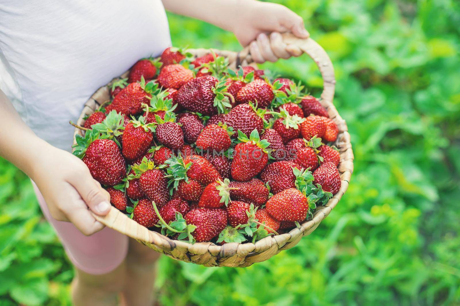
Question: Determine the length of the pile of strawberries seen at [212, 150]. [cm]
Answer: 28.5 centimetres

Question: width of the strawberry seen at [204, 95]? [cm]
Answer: 4.4 centimetres

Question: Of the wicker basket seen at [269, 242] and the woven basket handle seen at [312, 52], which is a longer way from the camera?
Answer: the woven basket handle

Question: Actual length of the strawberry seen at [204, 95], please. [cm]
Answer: 6.4 centimetres

